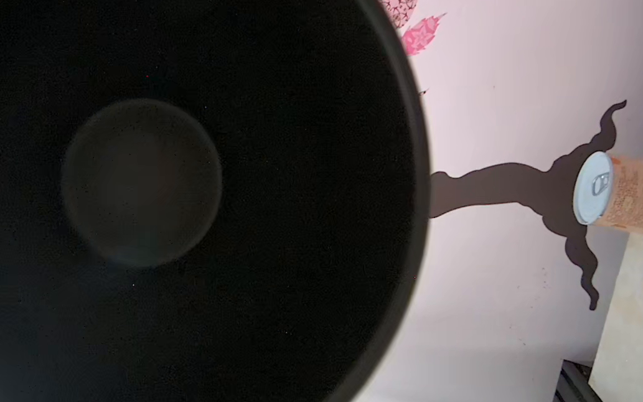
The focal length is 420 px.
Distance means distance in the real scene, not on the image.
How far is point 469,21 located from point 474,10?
0.01 meters

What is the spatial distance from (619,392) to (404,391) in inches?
10.85

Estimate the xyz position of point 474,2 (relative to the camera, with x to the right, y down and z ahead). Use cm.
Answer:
(20.1, -25.7, 61.5)

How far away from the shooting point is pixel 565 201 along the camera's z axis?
25.09 inches

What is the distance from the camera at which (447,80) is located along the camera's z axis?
24.99 inches

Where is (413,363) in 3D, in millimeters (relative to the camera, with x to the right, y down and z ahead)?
(132, 234, 702)

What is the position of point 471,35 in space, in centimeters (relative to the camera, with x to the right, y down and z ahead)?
(19.9, -21.7, 62.2)

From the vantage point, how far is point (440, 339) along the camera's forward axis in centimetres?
69.0

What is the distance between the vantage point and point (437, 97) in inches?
25.21

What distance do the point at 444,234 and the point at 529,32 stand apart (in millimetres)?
278

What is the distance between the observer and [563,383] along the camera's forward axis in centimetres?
65.0

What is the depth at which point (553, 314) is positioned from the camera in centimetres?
66.1

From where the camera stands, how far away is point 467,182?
65.2 cm

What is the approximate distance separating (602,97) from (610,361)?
0.987ft

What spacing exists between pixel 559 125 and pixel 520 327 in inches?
10.54

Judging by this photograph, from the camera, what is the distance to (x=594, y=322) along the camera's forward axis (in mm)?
652

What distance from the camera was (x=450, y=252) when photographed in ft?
2.20

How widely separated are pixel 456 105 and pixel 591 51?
16.3cm
